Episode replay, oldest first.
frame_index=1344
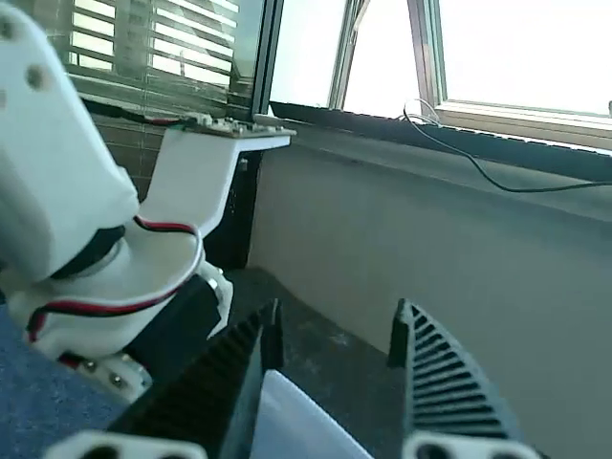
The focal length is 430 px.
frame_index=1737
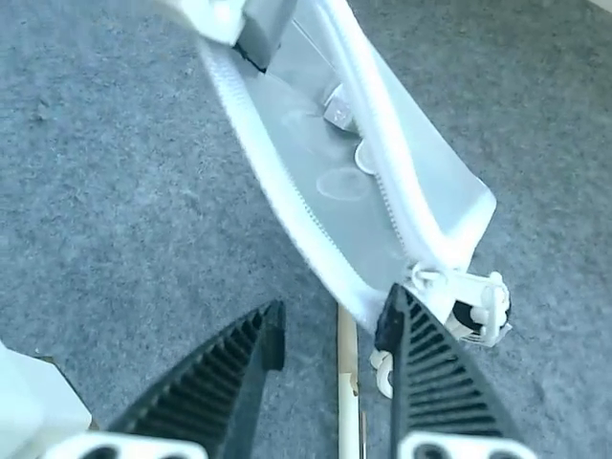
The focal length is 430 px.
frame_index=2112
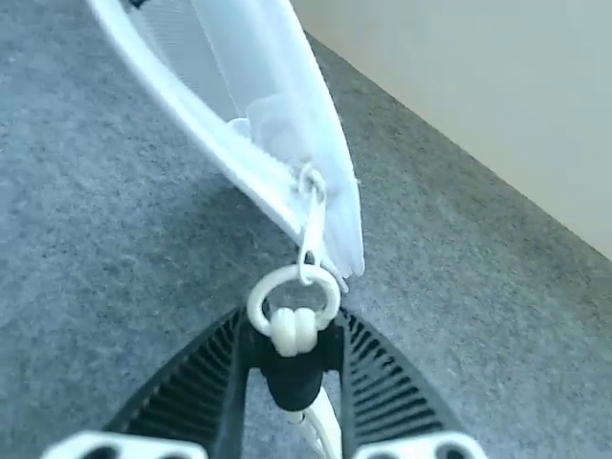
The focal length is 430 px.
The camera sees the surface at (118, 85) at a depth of 34.4 centimeters.
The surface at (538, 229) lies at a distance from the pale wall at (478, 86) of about 15.8 centimeters.
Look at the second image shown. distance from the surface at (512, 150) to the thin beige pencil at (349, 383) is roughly 16.9 centimeters
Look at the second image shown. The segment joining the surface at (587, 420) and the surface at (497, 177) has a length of 13.6 centimeters.
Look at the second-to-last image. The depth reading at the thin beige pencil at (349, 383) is 21.4 centimeters.
